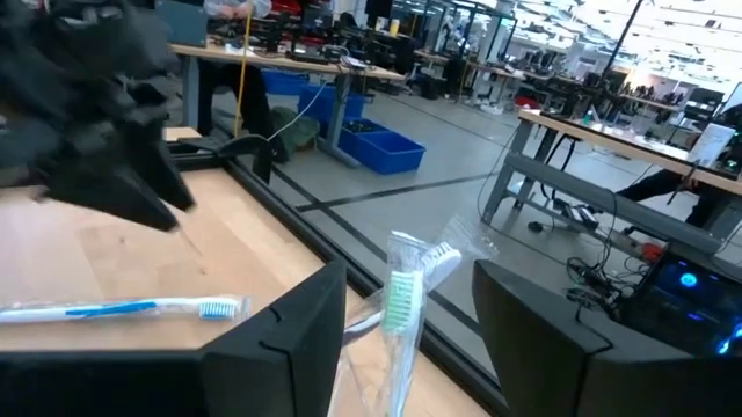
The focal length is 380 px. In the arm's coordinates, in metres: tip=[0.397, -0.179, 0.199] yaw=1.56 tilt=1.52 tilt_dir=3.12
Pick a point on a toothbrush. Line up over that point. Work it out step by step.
Toothbrush: pixel (215, 307)
Where the gripper would land: below the image
Gap right in the image ≈ -0.118 m
Gap up in the image ≈ 0.172 m
Image right, in the arm's axes = (cos(yaw), sin(yaw)) = (cos(1.56), sin(1.56)) = (0.011, 1.000)
Image up, in the arm's axes = (-sin(yaw), cos(yaw)) = (-1.000, 0.011)
Move = gap right × image right + gap up × image up = -0.118 × (0.011, 1.000) + 0.172 × (-1.000, 0.011) = (-0.173, -0.116) m
Target = tip + move = (0.397, -0.179) + (-0.173, -0.116) = (0.224, -0.295) m
Length of the move = √((-0.173)² + (-0.116)²) = 0.208 m
Already lined up (within 0.02 m)? 0.208 ≥ 0.02, so no
